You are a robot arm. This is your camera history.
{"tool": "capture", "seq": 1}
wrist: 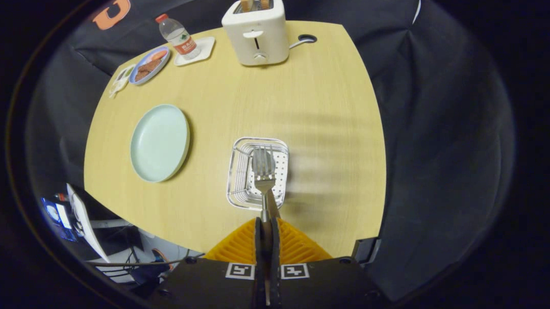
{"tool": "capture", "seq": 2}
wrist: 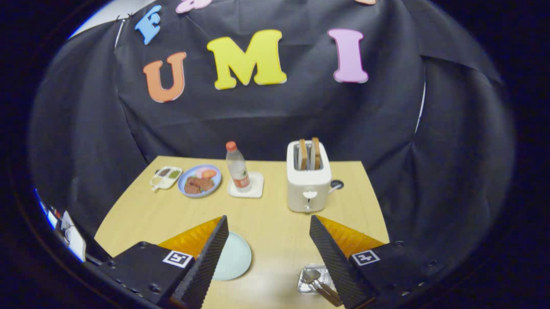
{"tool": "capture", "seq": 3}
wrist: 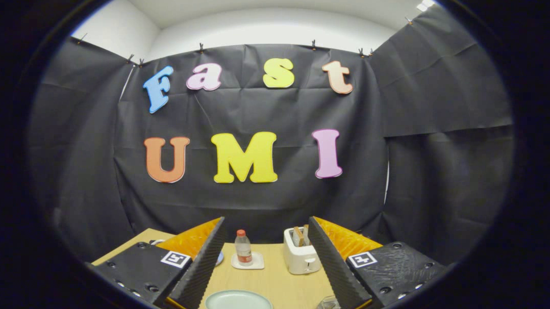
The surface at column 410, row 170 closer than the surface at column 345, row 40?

Yes

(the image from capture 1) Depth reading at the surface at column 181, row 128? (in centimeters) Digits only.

33.3

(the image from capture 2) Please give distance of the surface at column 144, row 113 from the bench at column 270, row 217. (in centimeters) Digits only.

99.9

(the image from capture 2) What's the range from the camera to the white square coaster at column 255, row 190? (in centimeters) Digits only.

60.2

